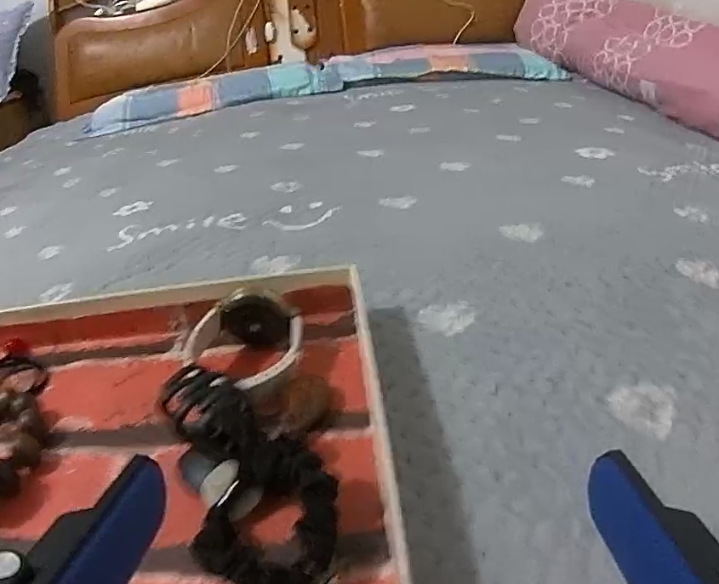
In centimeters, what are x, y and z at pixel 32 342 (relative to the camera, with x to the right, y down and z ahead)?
(-23.7, 3.5, 32.6)

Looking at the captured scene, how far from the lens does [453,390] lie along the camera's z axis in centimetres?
26.6

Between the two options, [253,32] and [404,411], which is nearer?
[404,411]

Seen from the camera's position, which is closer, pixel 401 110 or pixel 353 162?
pixel 353 162

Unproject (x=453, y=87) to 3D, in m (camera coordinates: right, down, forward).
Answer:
(0.218, -0.484, 1.158)

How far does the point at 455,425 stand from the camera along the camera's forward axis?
24.3 cm

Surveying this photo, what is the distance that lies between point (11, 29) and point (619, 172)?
6.190 ft

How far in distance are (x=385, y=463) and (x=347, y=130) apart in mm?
744

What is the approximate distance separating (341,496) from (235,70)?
1580 millimetres

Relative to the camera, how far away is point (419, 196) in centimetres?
52.8

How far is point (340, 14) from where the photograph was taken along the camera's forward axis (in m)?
1.525

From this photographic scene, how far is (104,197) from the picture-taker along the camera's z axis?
0.677m

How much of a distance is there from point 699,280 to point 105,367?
414 mm

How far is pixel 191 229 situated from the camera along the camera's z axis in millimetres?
507

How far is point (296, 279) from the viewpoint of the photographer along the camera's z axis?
0.322 metres

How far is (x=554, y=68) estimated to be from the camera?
122.2 cm

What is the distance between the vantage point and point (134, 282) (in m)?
0.415

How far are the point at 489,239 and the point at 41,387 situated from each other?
353 millimetres

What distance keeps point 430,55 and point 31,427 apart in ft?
4.391

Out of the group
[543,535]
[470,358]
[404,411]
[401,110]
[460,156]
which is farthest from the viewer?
[401,110]

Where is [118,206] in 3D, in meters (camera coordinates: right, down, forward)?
(-0.310, -0.110, 0.619)

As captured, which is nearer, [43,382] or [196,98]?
[43,382]

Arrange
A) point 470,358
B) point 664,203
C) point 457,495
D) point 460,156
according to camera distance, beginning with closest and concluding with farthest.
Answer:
point 457,495 → point 470,358 → point 664,203 → point 460,156
